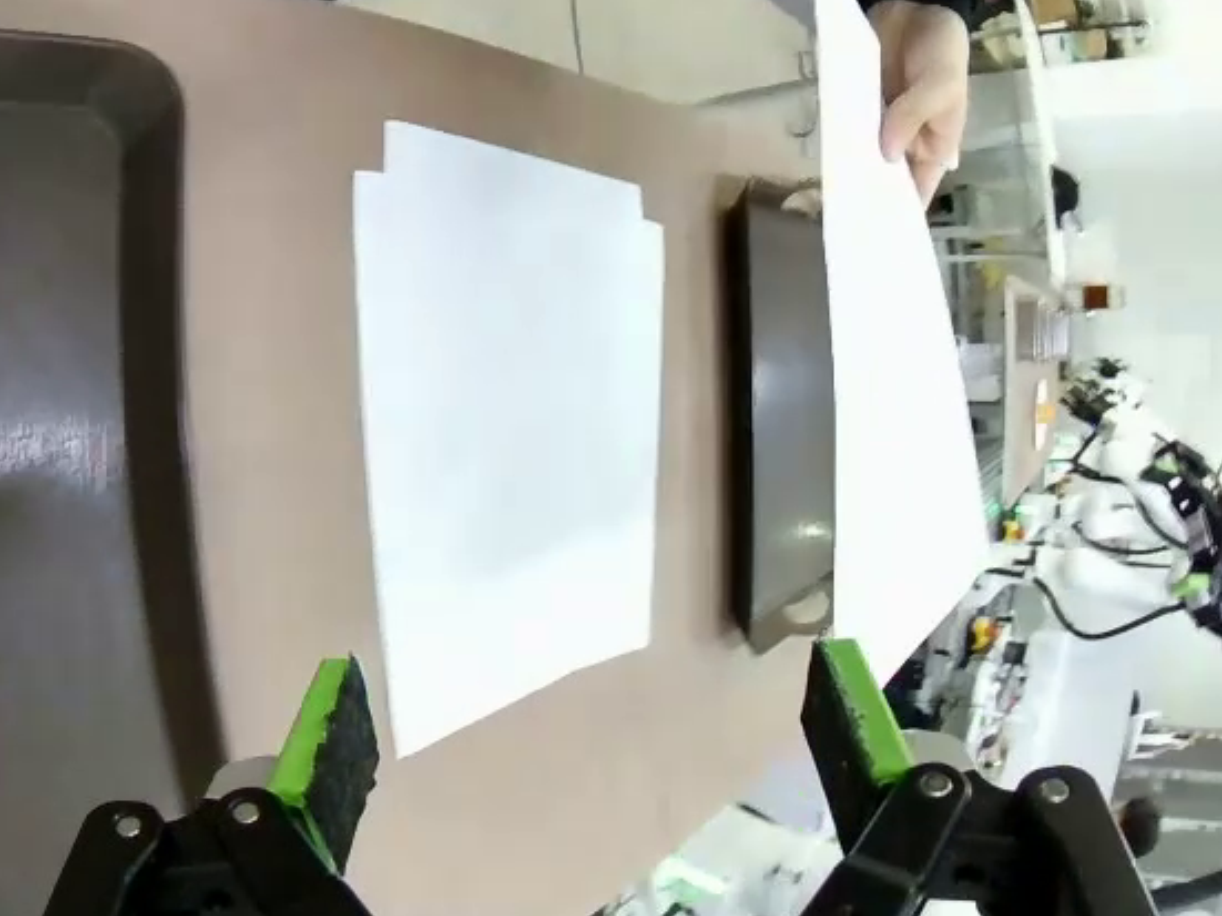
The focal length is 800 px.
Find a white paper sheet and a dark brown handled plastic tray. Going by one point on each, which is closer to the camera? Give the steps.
White paper sheet: pixel (508, 271), depth: about 43.9 cm
Dark brown handled plastic tray: pixel (25, 670), depth: about 24.6 cm
Compare the depths: 24.6 < 43.9
Closer to the camera: dark brown handled plastic tray
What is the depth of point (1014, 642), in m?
2.107
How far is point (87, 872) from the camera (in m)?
0.073
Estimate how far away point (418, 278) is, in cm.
39.2
